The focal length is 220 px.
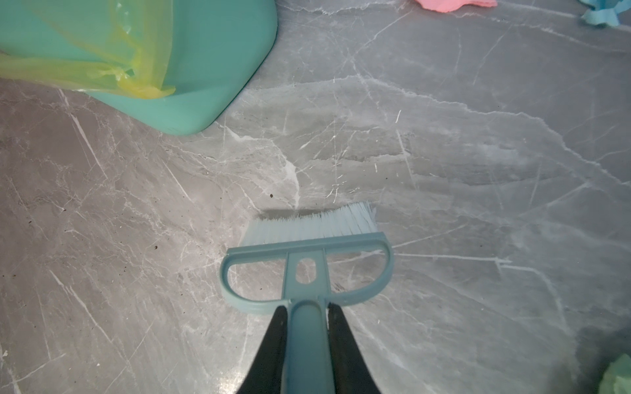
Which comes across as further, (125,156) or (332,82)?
(125,156)

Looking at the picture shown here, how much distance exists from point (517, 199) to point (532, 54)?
0.114 m

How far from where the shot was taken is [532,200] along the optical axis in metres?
0.156

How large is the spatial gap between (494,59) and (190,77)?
252 mm

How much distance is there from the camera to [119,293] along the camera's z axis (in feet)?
0.735

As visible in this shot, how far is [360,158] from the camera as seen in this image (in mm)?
193

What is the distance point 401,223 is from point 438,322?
0.068 metres

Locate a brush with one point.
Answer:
(307, 245)

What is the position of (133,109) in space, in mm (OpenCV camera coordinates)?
(-147, -64, 188)

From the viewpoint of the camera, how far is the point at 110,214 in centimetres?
25.0

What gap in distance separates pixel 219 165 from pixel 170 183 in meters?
0.060

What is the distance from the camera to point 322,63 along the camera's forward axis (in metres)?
0.225

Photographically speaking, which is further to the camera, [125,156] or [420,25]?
[125,156]

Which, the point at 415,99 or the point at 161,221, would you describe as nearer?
the point at 415,99

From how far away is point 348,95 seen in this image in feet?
0.689

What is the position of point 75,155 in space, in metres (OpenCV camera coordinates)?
(-0.302, -0.042, 0.288)

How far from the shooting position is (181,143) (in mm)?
248

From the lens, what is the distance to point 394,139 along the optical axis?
19.0 centimetres
